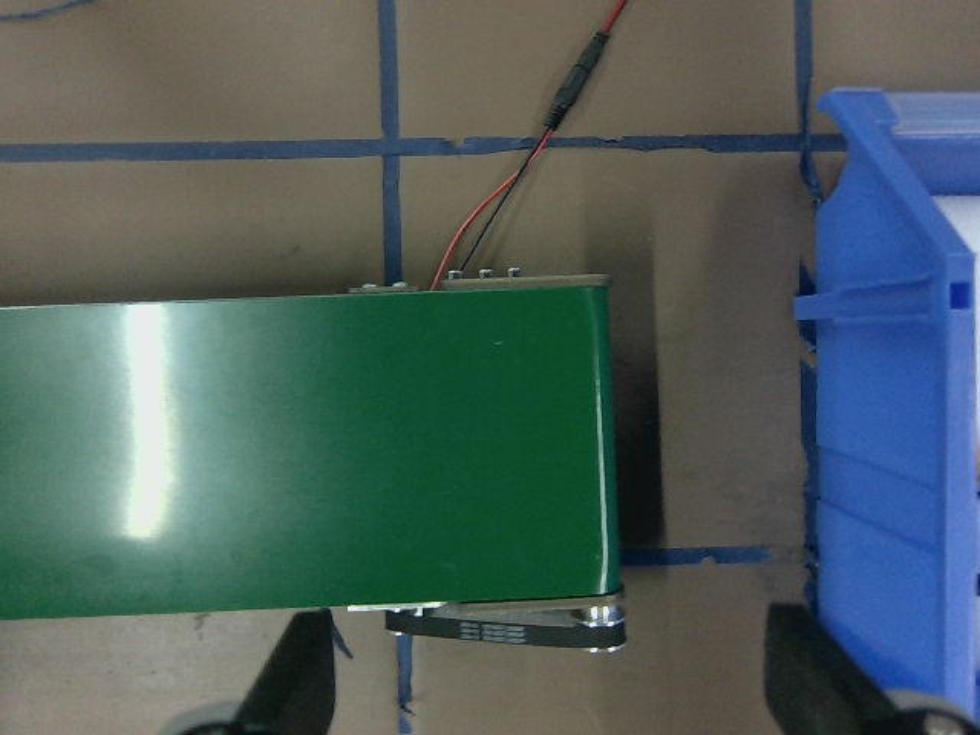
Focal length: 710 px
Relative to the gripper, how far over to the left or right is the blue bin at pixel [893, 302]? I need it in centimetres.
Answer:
Right 16.4 centimeters
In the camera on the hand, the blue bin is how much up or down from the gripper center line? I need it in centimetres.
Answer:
Up 6.9 centimeters
